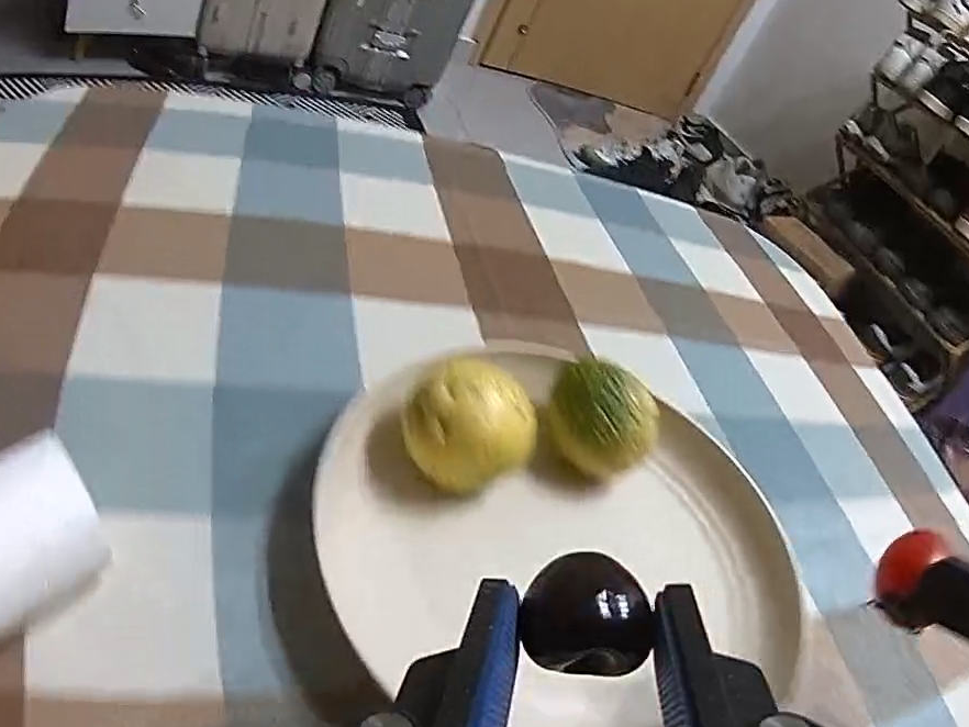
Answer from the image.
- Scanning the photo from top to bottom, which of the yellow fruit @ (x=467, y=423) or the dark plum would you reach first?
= the yellow fruit
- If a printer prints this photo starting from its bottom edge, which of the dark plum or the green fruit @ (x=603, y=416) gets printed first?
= the dark plum
